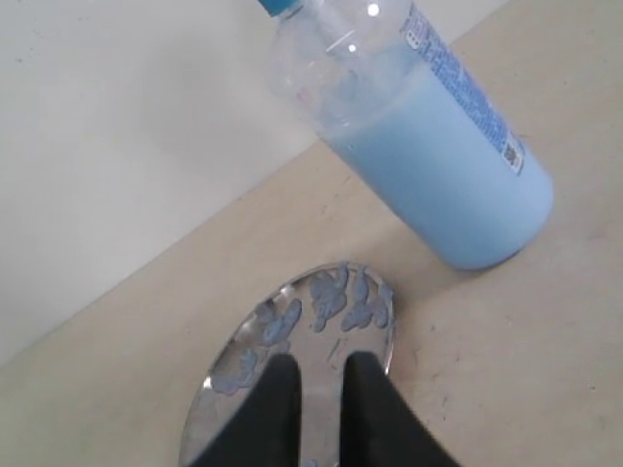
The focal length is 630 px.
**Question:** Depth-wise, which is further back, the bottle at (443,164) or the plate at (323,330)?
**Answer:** The plate

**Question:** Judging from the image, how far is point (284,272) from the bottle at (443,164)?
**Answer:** 26.7 cm

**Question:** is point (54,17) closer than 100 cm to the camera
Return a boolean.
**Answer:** True

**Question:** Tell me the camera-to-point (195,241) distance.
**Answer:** 81.4 cm

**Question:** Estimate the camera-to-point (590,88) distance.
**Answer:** 43.8 cm

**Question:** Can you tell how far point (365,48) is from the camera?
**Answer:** 32.0 cm

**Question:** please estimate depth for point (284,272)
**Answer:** 58.6 cm

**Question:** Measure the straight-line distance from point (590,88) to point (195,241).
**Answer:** 51.9 cm

